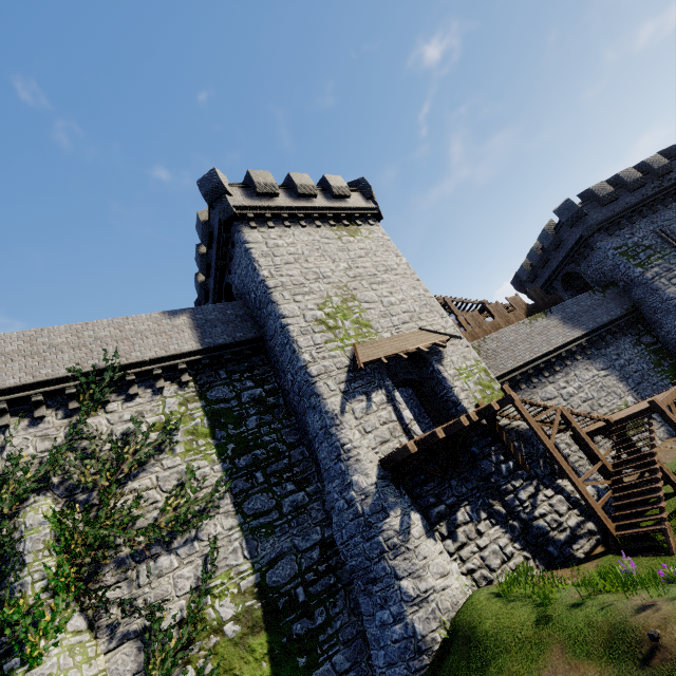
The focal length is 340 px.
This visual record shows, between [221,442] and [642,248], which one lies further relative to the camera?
[642,248]

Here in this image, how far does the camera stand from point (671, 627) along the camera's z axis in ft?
19.3

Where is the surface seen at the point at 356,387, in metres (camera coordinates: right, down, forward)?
(0.78, 2.08, 14.30)

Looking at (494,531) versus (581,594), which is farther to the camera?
(494,531)

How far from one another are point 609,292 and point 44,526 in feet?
111

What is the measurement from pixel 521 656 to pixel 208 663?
8.89m

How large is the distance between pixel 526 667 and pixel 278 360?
12.7 metres

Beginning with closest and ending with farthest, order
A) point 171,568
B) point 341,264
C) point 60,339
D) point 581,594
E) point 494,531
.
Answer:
1. point 581,594
2. point 171,568
3. point 494,531
4. point 60,339
5. point 341,264

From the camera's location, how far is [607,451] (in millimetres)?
14477

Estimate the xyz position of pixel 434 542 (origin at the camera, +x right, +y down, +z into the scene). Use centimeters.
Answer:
(326, 690, 1141)

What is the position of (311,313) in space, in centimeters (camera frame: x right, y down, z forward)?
(-127, -117, 1589)

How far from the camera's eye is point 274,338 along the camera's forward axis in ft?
52.5

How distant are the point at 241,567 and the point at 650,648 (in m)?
11.0

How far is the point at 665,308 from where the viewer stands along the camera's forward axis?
22750mm

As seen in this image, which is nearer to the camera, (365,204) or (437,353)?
(437,353)

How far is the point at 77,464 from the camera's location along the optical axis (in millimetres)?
12023

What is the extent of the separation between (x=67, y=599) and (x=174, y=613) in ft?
9.95

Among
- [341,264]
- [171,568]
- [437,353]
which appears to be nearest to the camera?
[171,568]

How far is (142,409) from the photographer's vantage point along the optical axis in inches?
543

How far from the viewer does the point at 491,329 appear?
902 inches

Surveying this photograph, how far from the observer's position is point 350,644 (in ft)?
38.2

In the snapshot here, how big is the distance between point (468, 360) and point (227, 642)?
15.0 m

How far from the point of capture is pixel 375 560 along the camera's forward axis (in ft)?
35.2
